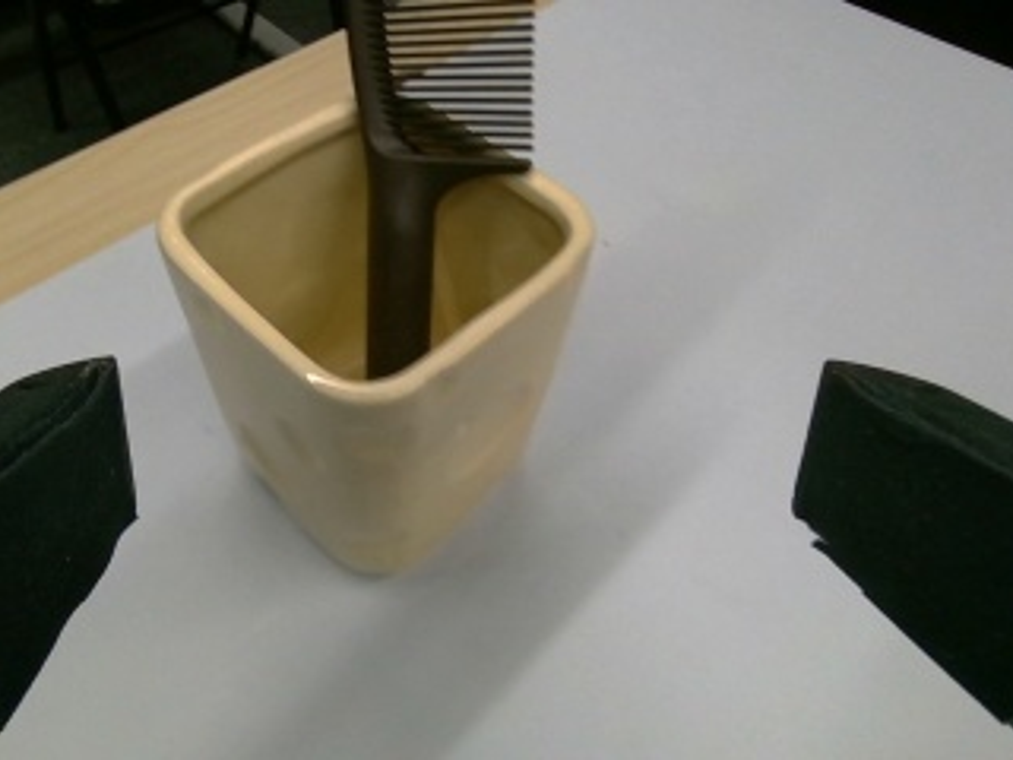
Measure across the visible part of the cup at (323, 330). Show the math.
Real size: about 10.2 cm
Endpoints: (170, 277), (538, 405)
Size in the image = sqrt((538 - 170)^2 + (405 - 277)^2) = 390 px
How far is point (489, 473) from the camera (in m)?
0.210
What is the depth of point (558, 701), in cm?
20.1
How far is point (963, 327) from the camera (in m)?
0.287
